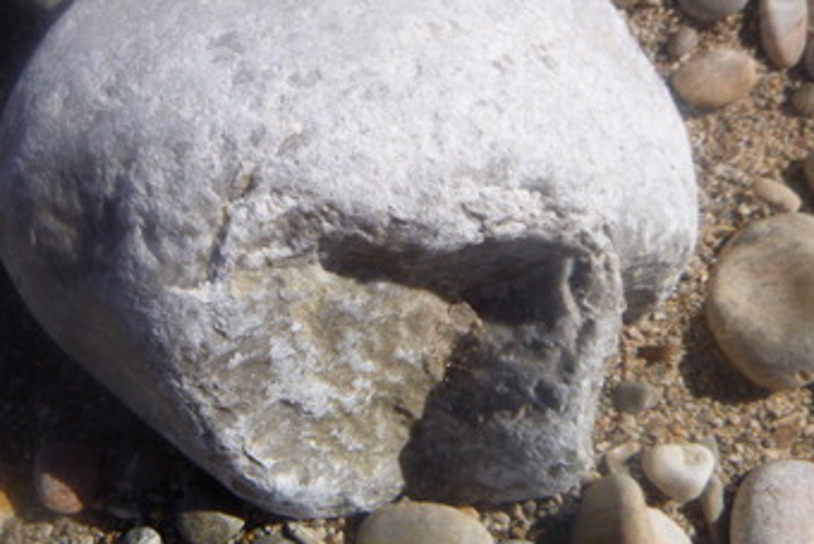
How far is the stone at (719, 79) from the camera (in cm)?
45.2
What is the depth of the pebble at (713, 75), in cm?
45.2
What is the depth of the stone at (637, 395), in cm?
38.0
